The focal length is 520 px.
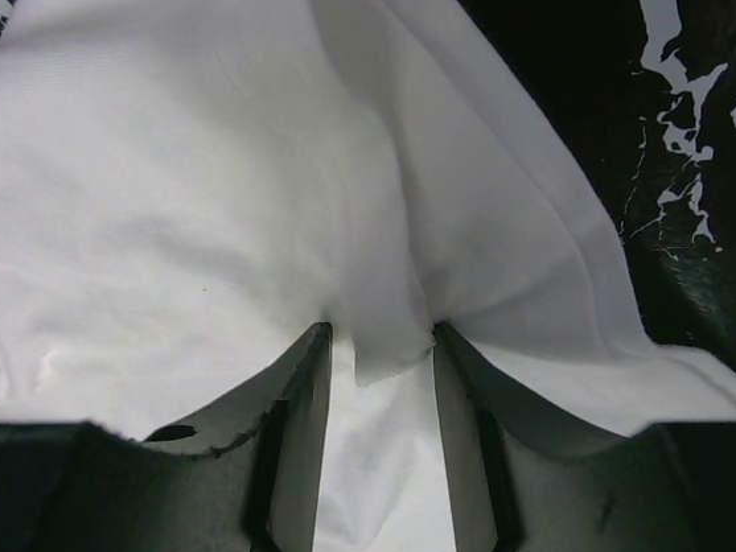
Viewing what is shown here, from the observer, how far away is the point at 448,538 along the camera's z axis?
0.210 metres

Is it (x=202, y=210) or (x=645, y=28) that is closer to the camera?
(x=645, y=28)

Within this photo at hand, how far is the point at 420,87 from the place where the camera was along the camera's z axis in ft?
0.345

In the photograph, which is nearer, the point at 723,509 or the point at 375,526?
the point at 723,509

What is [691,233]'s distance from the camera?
0.363ft

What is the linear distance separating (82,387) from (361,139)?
16.0cm

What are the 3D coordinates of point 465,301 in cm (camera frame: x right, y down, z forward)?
(2.5, 0.7, 13.4)

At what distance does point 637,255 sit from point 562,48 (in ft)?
0.167

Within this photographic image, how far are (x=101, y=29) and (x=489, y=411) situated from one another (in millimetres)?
114

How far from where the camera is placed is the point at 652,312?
125mm

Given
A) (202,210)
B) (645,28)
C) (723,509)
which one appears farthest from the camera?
(202,210)

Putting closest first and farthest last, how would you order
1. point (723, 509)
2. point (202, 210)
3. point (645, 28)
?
point (723, 509)
point (645, 28)
point (202, 210)

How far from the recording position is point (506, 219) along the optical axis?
0.380 feet

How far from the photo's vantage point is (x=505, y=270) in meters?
0.124

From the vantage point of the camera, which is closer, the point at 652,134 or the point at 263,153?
the point at 652,134

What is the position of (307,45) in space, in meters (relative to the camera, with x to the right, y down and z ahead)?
(-0.013, -0.048, 0.107)

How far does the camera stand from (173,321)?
0.551 ft

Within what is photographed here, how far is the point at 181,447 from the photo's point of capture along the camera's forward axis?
0.214ft

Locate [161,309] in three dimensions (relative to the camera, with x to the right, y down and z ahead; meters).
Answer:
(-0.065, 0.011, 0.165)

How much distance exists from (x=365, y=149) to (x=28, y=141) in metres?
0.091

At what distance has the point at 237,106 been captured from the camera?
11.9cm

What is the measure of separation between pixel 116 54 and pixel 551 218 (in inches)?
4.10

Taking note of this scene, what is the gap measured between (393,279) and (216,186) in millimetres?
51
